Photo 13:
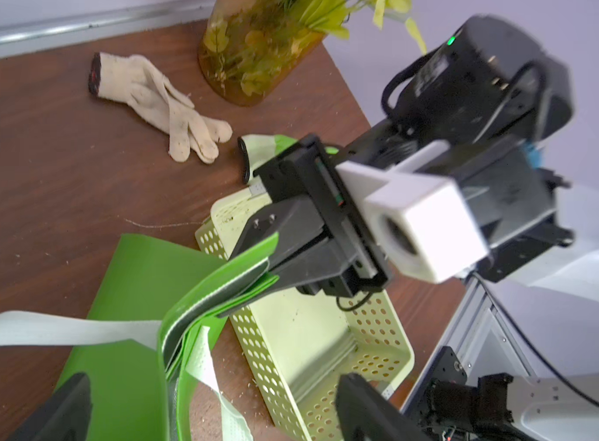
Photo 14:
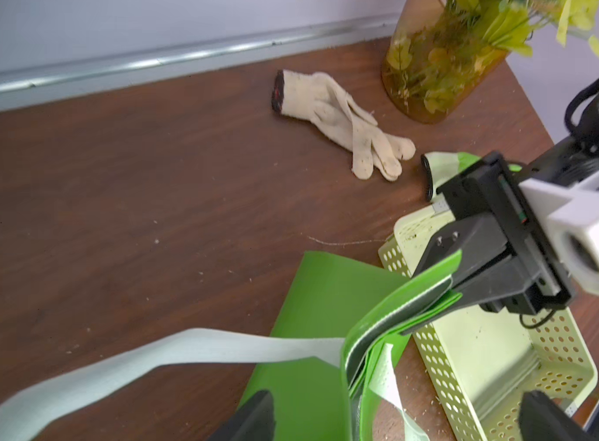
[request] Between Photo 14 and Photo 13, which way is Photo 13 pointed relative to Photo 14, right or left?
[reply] Right
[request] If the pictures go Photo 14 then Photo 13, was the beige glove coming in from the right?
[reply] Yes
